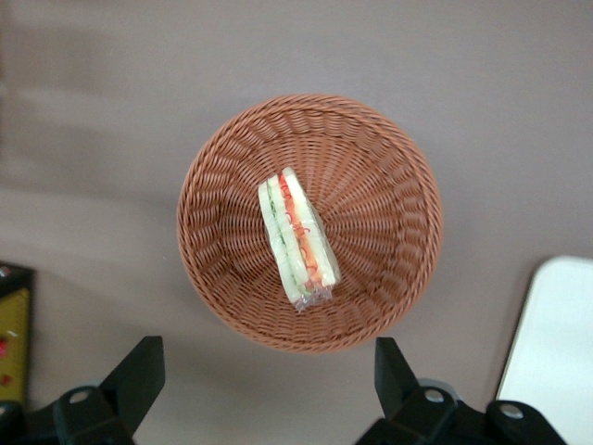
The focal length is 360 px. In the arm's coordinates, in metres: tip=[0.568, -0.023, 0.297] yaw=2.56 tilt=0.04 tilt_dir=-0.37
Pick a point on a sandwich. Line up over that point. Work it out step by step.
Sandwich: at (296, 240)
Spot straight below the gripper: (293, 247)
Gap right in the picture ~ 0.003 m
Gap up in the picture ~ 0.005 m
Picture right, in the arm's axes = (cos(yaw), sin(yaw)) = (cos(2.56), sin(2.56)) = (-0.836, 0.549)
Picture up, in the arm's axes = (-sin(yaw), cos(yaw)) = (-0.549, -0.836)
Move = gap right * picture right + gap up * picture up = 0.003 * (-0.836, 0.549) + 0.005 * (-0.549, -0.836) = (-0.005, -0.003) m
Goal = tip + move = (0.568, -0.023) + (-0.005, -0.003) = (0.563, -0.026) m
Length of the move = sqrt((-0.005)**2 + (-0.003)**2) = 0.006 m
Lined up already (within 0.02 m)? 0.006 < 0.02, so yes
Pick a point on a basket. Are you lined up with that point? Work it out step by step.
Basket: at (389, 232)
Spot straight below the gripper: (293, 247)
Gap right in the picture ~ 0.112 m
Gap up in the picture ~ -0.004 m
Picture right, in the arm's axes = (cos(yaw), sin(yaw)) = (cos(2.56), sin(2.56)) = (-0.836, 0.549)
Picture up, in the arm's axes = (-sin(yaw), cos(yaw)) = (-0.549, -0.836)
Move = gap right * picture right + gap up * picture up = 0.112 * (-0.836, 0.549) + (-0.004) * (-0.549, -0.836) = (-0.091, 0.065) m
Goal = tip + move = (0.568, -0.023) + (-0.091, 0.065) = (0.477, 0.042) m
Length of the move = sqrt((-0.091)**2 + 0.065**2) = 0.112 m
Lined up (within 0.02 m)? 0.112 >= 0.02, so no
